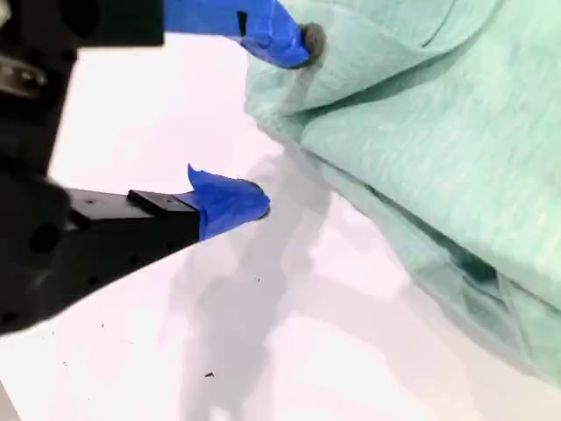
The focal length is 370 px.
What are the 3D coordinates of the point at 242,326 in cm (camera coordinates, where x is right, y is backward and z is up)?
(-2.5, -16.5, -5.9)

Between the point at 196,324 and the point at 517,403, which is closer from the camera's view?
the point at 517,403

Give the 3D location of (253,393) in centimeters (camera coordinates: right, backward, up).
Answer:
(-1.9, -15.8, -8.6)

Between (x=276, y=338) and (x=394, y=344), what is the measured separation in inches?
1.97

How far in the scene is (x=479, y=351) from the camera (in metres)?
0.114

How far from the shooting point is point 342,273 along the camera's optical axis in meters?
0.143

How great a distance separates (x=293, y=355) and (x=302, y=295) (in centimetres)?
2.6

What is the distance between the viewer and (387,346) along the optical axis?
0.130m

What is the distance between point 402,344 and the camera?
0.416 feet

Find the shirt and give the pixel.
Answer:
(421,132)

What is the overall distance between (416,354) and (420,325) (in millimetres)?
10

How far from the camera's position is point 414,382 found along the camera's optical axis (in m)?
0.123

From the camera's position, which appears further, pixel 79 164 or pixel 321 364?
pixel 79 164

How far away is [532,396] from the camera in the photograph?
0.347 ft

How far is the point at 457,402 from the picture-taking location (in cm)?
11.6

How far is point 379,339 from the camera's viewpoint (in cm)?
13.1

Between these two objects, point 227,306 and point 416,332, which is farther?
point 227,306

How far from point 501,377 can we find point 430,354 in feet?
0.065
